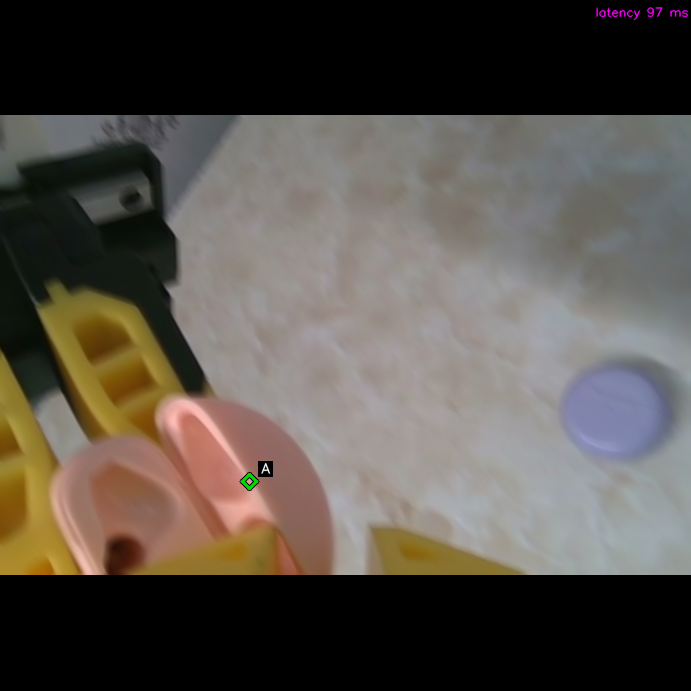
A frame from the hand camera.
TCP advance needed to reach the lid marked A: 6 mm
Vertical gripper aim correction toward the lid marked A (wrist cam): Up
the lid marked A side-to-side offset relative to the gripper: Left 14 mm
